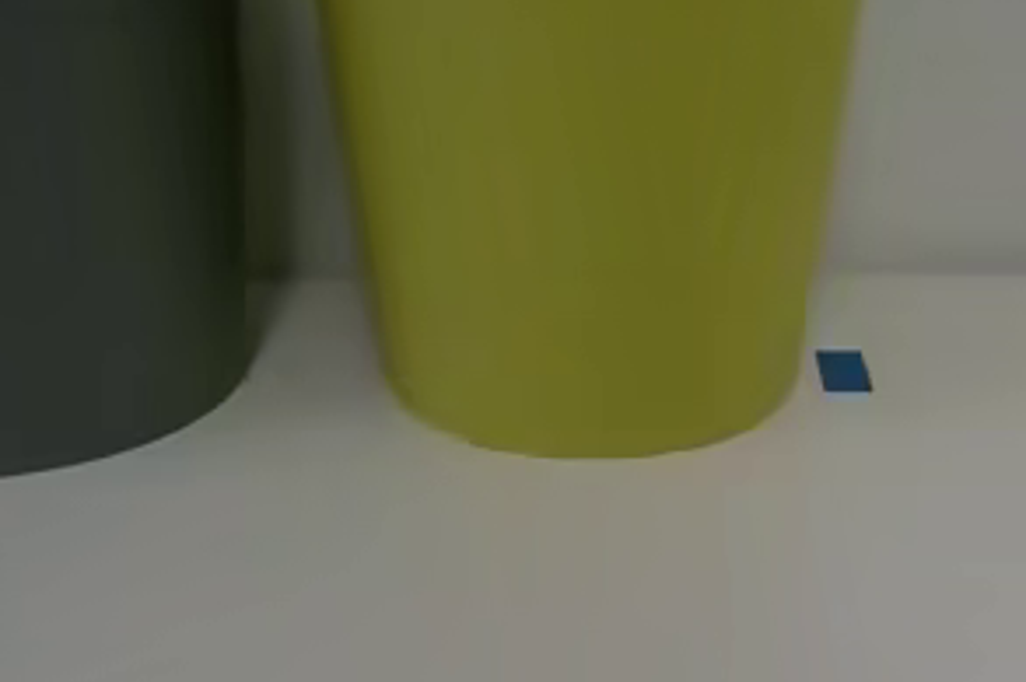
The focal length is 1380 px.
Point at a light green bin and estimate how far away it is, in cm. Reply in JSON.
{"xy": [583, 68], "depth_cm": 39.1}
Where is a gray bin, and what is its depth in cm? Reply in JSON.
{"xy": [8, 68], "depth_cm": 38.5}
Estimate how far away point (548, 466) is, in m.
0.462
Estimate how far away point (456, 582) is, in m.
0.402
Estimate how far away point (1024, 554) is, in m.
0.418
